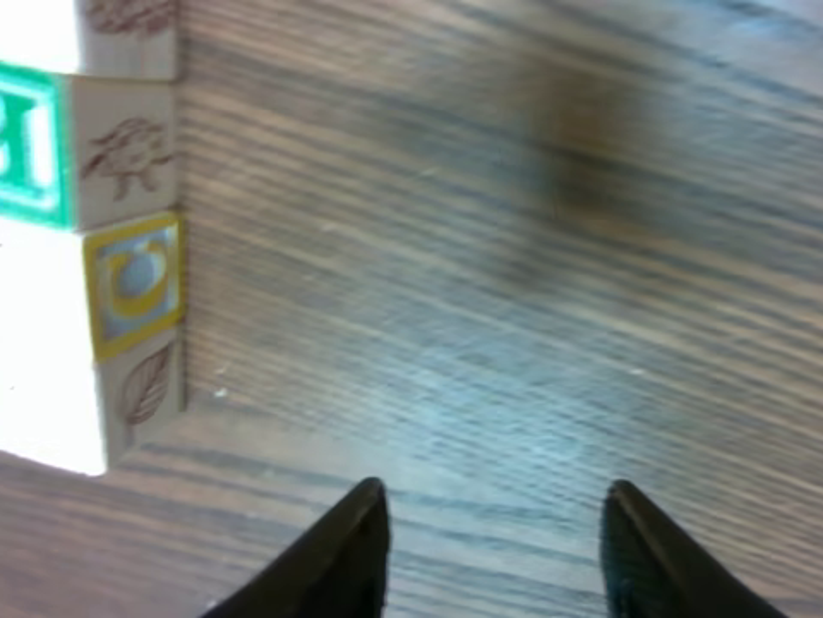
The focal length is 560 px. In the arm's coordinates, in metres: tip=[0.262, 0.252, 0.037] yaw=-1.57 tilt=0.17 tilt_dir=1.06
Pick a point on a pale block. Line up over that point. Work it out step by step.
Pale block: at (72, 411)
Going straight down, the gripper lands at: (519, 388)
Error right in the picture ≈ -0.098 m
Error up in the picture ≈ 0.000 m
Picture right, in the arm's axes = (cos(yaw), sin(yaw)) = (cos(-1.57), sin(-1.57)) = (0.001, -1.000)
Picture up, in the arm's axes = (-sin(yaw), cos(yaw)) = (1.000, 0.001)
Move = error right × picture right + error up × picture up = -0.098 × (0.001, -1.000) + 0.000 × (1.000, 0.001) = (0.000, 0.098) m
Target = tip + move = (0.262, 0.252) + (0.000, 0.098) = (0.262, 0.350) m
Distance to move = √(0.000² + 0.098²) = 0.098 m
Lined up before the move (within 0.02 m)? 0.098 ≥ 0.02, so no
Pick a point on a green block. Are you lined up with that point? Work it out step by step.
Green block: at (11, 163)
Going straight down, the gripper lands at: (519, 388)
Error right in the picture ≈ -0.096 m
Error up in the picture ≈ 0.054 m
Picture right, in the arm's axes = (cos(yaw), sin(yaw)) = (cos(-1.57), sin(-1.57)) = (0.001, -1.000)
Picture up, in the arm's axes = (-sin(yaw), cos(yaw)) = (1.000, 0.001)
Move = error right × picture right + error up × picture up = -0.096 × (0.001, -1.000) + 0.054 × (1.000, 0.001) = (0.054, 0.096) m
Target = tip + move = (0.262, 0.252) + (0.054, 0.096) = (0.316, 0.348) m
Distance to move = √(0.054² + 0.096²) = 0.110 m
Lined up (within 0.02 m)? 0.110 ≥ 0.02, so no
